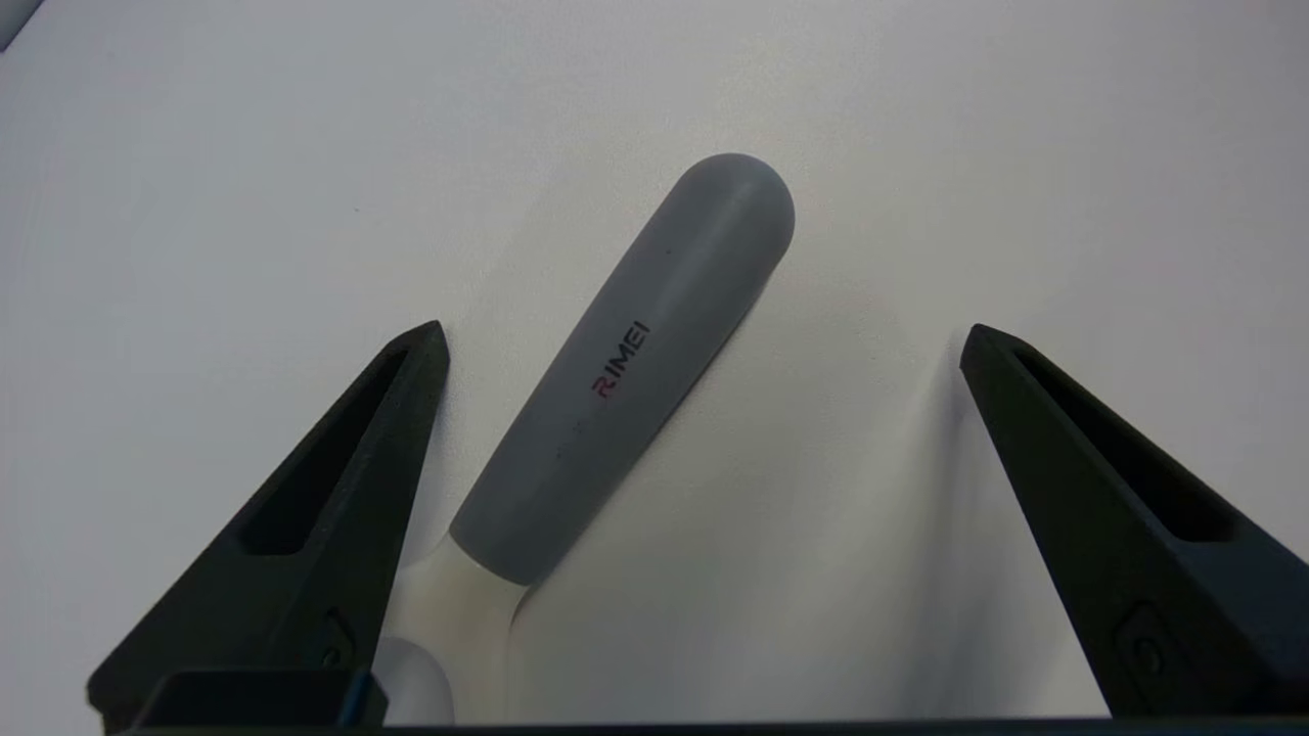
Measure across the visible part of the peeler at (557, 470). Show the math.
Real size ≈ 10.9 cm
Edges: (441, 663), (747, 157)
Apparent size = √((747 - 441)² + (663 - 157)²) = 591 px
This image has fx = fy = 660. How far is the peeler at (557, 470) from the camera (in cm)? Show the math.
Depth = focal length · real size / apparent size = 660 · 10.9 / 591 = 12.2 cm
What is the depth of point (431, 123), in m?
0.141
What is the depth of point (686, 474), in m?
0.133
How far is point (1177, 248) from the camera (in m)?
0.148
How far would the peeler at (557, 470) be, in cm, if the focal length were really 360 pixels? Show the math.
Depth = focal length · real size / apparent size = 360 · 10.9 / 591 = 6.6 cm
